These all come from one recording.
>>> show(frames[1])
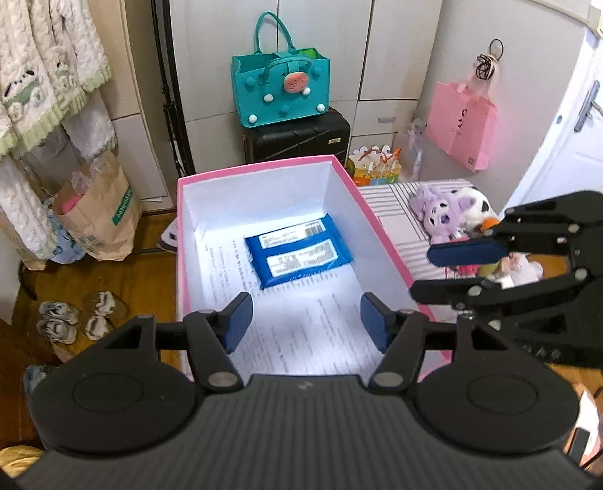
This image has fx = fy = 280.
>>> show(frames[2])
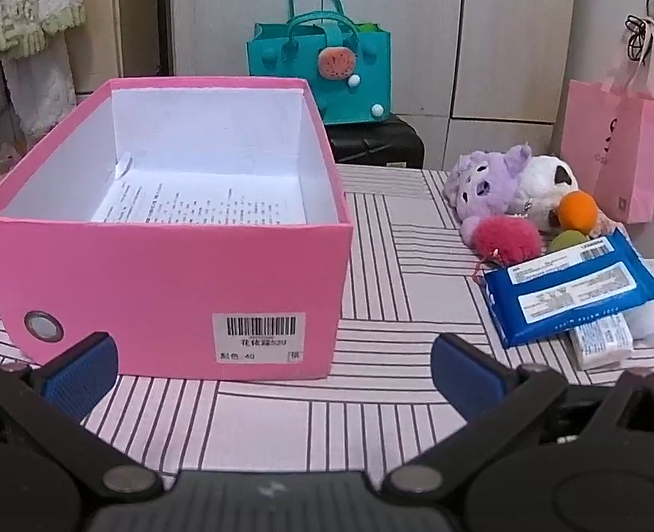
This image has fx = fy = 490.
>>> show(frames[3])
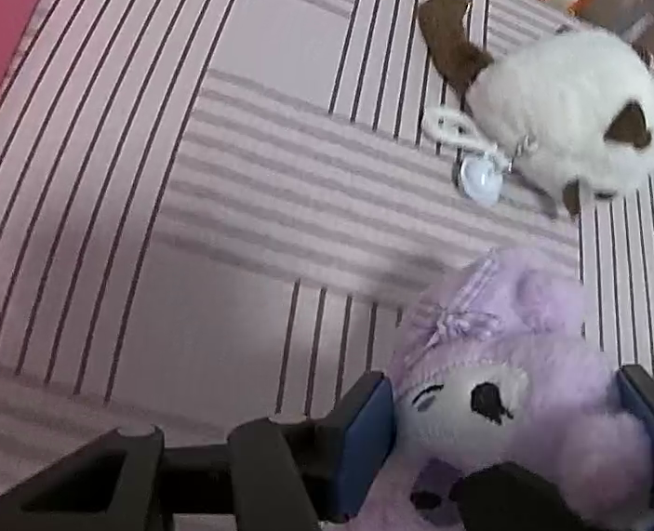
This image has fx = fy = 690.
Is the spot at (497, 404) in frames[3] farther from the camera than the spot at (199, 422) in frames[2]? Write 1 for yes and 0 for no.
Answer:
0
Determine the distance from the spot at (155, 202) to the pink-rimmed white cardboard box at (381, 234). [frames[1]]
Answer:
roughly 125.7 centimetres
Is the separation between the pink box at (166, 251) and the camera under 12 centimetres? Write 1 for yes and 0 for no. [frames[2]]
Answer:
0
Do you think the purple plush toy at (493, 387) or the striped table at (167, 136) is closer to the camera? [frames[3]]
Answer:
the purple plush toy
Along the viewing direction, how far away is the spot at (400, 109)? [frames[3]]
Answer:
roughly 30.0 centimetres
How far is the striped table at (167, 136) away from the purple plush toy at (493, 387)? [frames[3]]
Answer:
roughly 16.3 centimetres
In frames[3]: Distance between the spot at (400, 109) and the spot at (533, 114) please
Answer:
roughly 6.2 centimetres
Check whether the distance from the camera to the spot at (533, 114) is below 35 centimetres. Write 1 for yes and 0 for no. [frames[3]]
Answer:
1
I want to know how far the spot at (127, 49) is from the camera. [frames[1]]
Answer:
roughly 68.1 centimetres
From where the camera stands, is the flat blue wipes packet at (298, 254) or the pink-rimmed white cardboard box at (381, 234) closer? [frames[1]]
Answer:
the pink-rimmed white cardboard box
